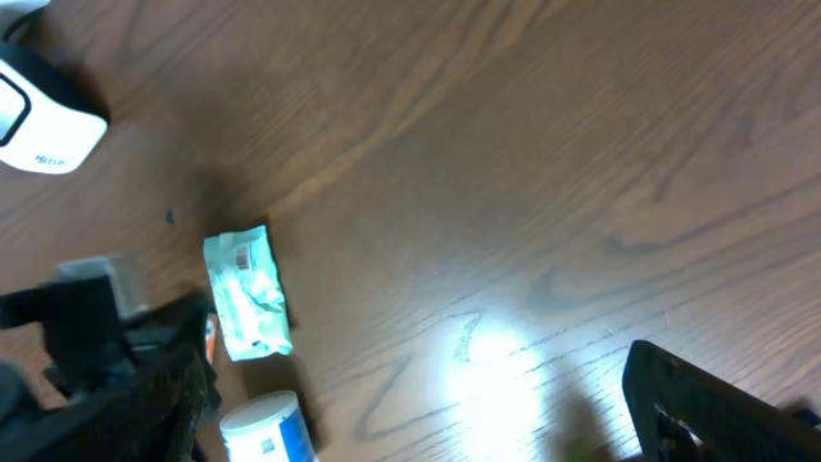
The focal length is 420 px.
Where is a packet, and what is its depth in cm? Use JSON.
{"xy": [246, 295], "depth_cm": 41.1}
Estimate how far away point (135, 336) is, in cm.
28.0
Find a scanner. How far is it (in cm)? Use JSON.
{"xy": [39, 123], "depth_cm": 39.7}
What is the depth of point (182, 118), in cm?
42.9
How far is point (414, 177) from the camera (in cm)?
38.4
